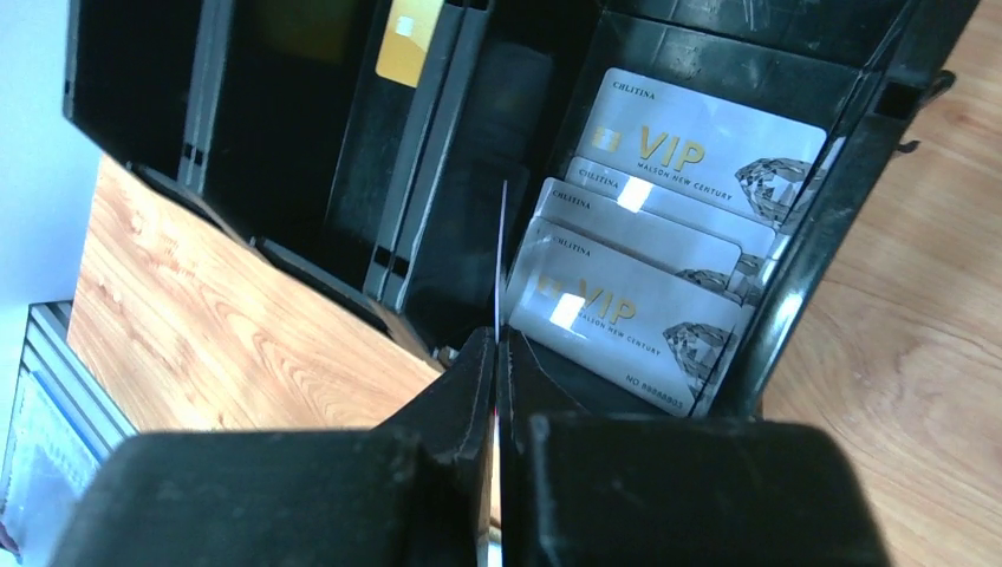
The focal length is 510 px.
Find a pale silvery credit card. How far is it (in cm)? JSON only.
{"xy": [719, 150], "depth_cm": 19.2}
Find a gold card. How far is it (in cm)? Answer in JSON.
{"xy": [408, 41], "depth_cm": 25.3}
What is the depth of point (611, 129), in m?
0.210
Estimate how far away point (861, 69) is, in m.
0.171
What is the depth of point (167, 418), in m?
0.407
